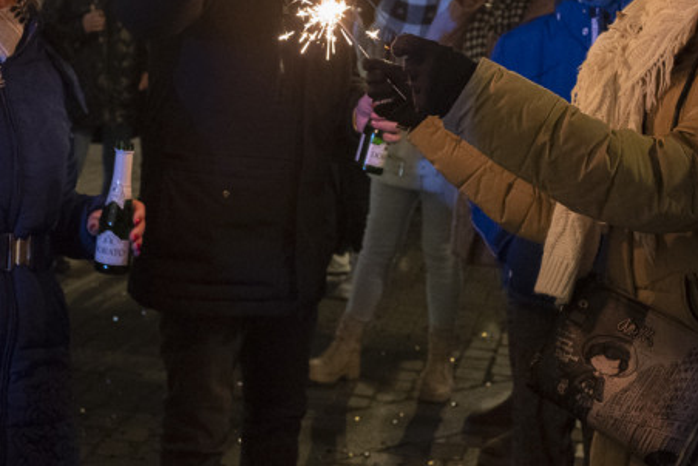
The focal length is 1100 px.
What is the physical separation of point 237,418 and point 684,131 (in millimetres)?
3363

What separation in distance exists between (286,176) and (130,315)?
342 centimetres

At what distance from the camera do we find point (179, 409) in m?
3.22

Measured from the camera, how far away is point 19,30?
260 cm

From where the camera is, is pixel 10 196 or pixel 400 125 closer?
pixel 400 125

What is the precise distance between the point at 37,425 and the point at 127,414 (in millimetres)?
2444

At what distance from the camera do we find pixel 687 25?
206 centimetres

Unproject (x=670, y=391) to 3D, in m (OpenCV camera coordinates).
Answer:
(0.57, 0.28, 2.01)

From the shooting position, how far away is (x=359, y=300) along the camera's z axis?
544 cm

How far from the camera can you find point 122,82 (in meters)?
6.60

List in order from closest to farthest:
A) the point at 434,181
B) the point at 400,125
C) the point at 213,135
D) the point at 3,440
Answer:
the point at 400,125
the point at 3,440
the point at 213,135
the point at 434,181

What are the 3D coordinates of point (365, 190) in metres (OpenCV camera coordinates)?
(0.05, -0.15, 3.71)

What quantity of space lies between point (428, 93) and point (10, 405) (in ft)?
4.26

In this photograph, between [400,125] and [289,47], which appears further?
[289,47]

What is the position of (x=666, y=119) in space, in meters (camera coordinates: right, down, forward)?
(0.59, -0.21, 2.07)

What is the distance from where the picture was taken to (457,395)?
5.38 metres

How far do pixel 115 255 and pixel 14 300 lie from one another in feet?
0.89

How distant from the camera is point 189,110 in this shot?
306 centimetres

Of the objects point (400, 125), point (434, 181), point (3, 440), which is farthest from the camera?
point (434, 181)

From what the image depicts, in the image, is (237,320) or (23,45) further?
(237,320)

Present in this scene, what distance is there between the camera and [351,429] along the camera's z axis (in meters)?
4.95

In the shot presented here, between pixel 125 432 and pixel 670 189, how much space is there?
3.44 metres

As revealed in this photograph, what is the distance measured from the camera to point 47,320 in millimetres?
2618
